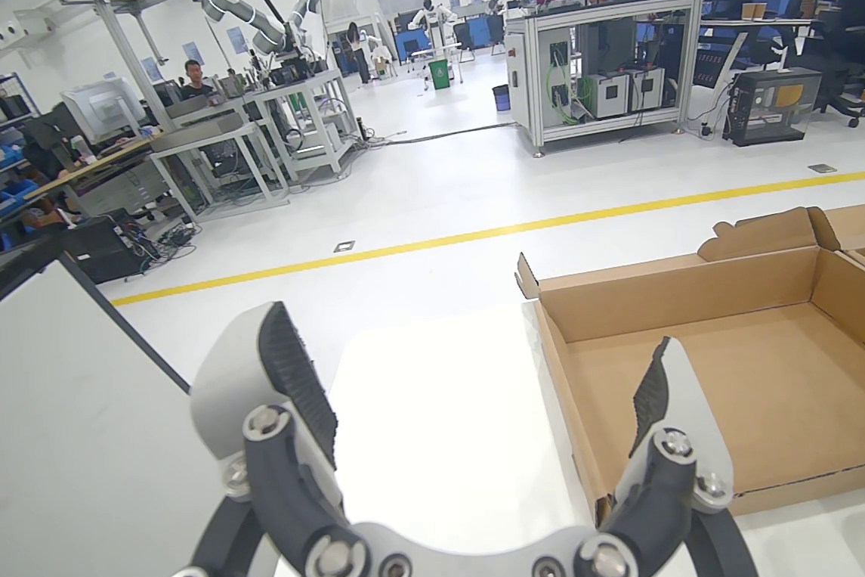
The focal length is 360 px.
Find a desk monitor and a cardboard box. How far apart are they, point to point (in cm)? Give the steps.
Desk monitor: at (109, 107), depth ≈ 281.1 cm
Cardboard box: at (831, 381), depth ≈ 31.2 cm
Gap in the image plane ≈ 390.2 cm
Depth gap = 281.1 - 31.2 = 249.9 cm
Distance = √(gap in the image plane² + depth gap²) = √(390.2² + 249.9²) = 463.4 cm
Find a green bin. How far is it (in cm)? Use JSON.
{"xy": [438, 67], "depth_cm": 553.0}
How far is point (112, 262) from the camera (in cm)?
251.3
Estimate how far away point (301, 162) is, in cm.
339.9
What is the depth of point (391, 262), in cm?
204.6
